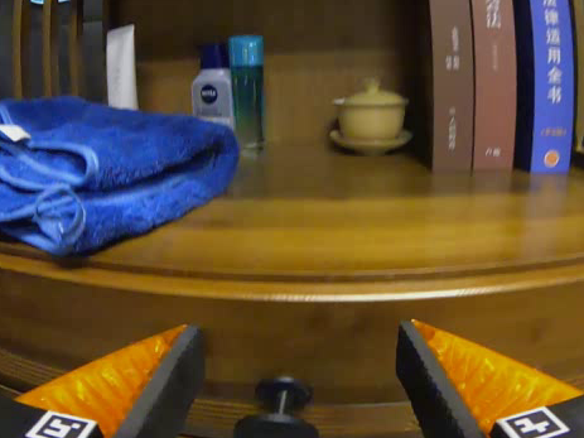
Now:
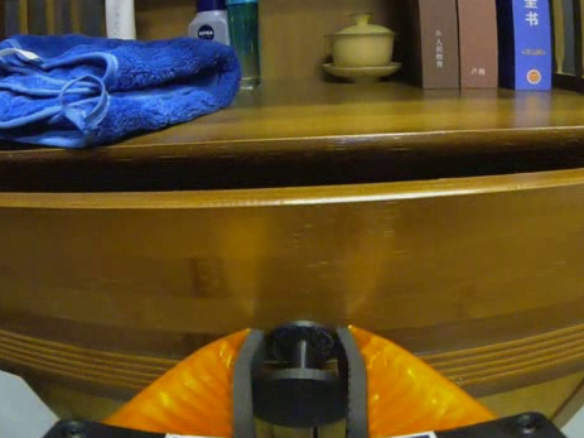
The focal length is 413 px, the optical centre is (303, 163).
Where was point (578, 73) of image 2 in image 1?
out of view
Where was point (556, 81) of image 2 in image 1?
[575, 161]
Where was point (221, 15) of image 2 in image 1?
[225, 75]
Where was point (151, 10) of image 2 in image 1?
[155, 61]
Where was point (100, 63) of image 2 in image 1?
[81, 159]
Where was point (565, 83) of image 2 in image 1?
out of view
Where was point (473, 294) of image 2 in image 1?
out of view
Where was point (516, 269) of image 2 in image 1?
hidden
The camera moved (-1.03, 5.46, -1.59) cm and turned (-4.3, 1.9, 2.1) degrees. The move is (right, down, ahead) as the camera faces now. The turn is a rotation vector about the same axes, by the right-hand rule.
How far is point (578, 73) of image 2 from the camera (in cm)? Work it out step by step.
In image 1: out of view, so can't triangulate
Estimated depth ≈ 32.5 cm
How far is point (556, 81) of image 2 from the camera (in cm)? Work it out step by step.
In image 1: (575, 161)
Lens distortion: too large to triangulate
Estimated depth ≈ 35.6 cm
